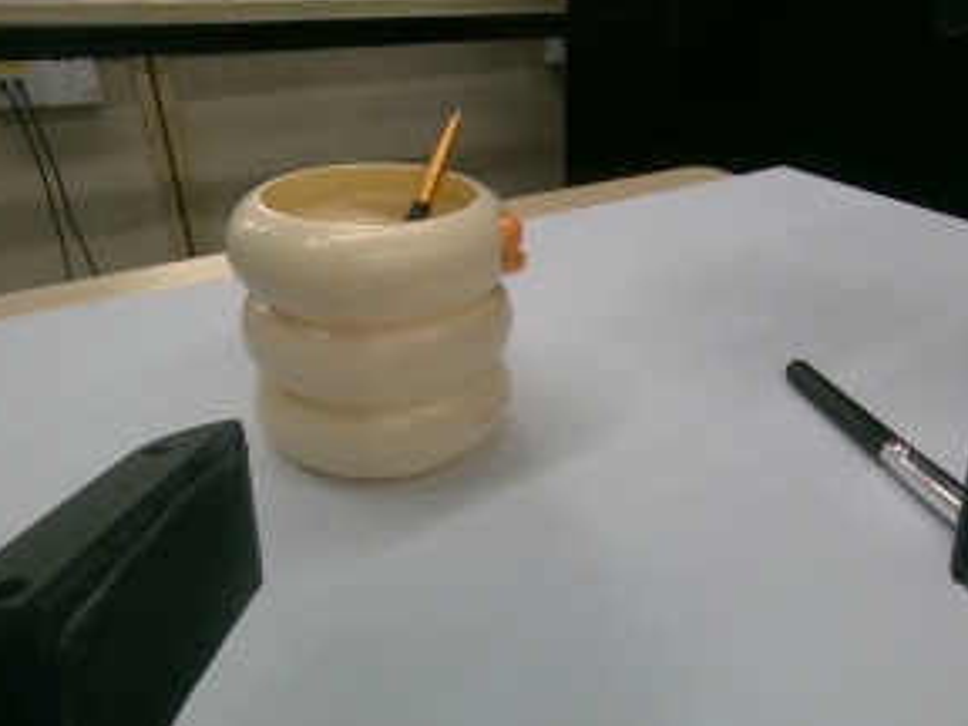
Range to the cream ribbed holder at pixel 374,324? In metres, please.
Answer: 0.240 metres
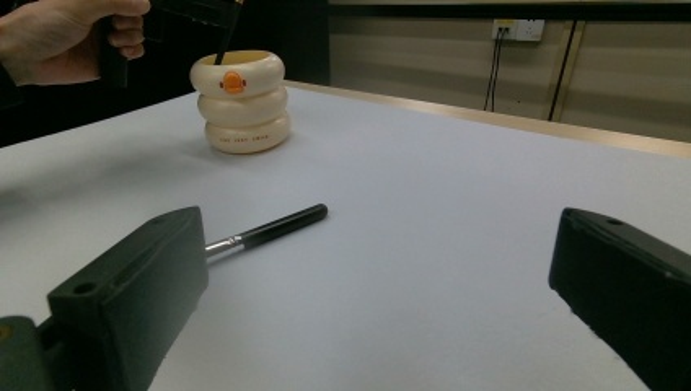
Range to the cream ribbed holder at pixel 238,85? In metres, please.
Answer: 0.356 metres
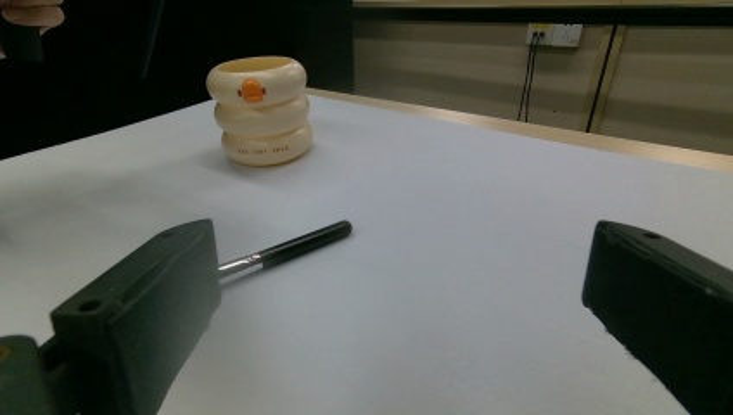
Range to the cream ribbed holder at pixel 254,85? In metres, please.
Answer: 0.354 metres
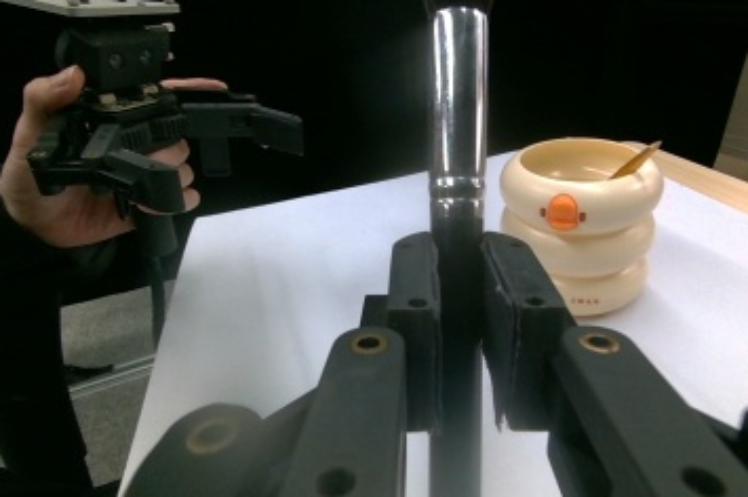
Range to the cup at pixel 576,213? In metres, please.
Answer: 0.265 metres
